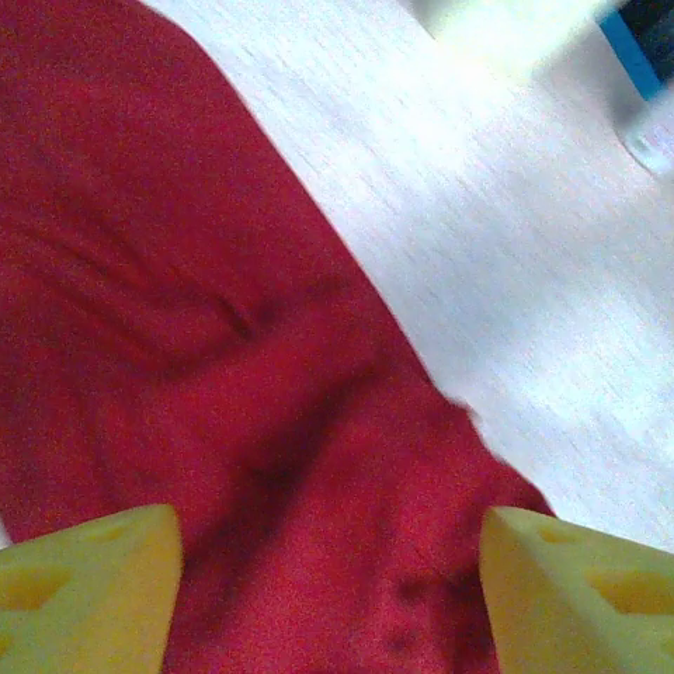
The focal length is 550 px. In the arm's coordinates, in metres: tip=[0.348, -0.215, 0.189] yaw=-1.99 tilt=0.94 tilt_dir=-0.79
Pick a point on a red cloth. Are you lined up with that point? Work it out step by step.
Red cloth: at (153, 326)
Going straight down, the gripper lands at: (161, 545)
Offset right in the picture: about -0.015 m
Offset up in the picture: about 0.094 m
Picture right, in the arm's axes = (cos(yaw), sin(yaw)) = (cos(-1.99), sin(-1.99)) = (-0.407, -0.913)
Picture up, in the arm's axes = (-sin(yaw), cos(yaw)) = (0.913, -0.407)
Move = offset right * picture right + offset up * picture up = -0.015 * (-0.407, -0.913) + 0.094 * (0.913, -0.407) = (0.092, -0.025) m
Target = tip + move = (0.348, -0.215) + (0.092, -0.025) = (0.440, -0.240) m
Distance to move = sqrt(0.092^2 + (-0.025)^2) = 0.095 m
Lined up (within 0.02 m)? 0.095 >= 0.02, so no
